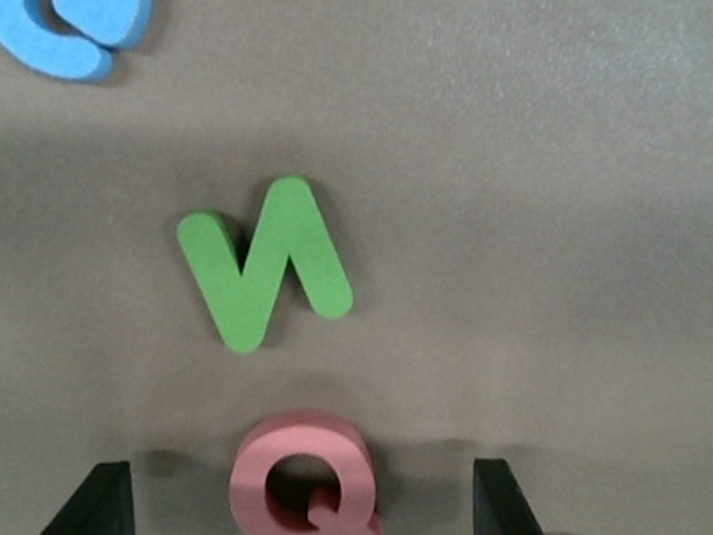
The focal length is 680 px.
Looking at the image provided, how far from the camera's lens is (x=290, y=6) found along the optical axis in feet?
0.459

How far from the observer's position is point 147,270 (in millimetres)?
150

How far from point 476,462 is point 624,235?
0.060m

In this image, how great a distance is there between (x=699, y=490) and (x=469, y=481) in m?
0.056

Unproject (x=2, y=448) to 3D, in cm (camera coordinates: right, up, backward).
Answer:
(-8.2, -4.2, -15.7)

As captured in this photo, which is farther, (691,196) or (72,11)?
(691,196)

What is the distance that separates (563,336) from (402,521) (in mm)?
58

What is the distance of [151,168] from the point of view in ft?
0.478

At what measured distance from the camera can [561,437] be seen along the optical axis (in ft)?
0.530

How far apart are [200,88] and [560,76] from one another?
0.255 ft

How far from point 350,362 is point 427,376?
0.018 meters

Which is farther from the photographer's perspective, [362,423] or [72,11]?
[362,423]

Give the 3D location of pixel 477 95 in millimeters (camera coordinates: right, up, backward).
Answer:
(26, 37, -145)

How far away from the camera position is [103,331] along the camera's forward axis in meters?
0.152

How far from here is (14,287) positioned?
0.150 meters

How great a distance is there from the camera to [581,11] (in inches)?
5.61

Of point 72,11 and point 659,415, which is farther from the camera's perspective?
point 659,415

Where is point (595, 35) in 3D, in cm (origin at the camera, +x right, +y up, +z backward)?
(5.1, 5.0, -14.4)

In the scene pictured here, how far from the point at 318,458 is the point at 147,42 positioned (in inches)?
3.98

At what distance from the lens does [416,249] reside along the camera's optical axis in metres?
0.151

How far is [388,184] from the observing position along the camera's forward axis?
0.148 metres
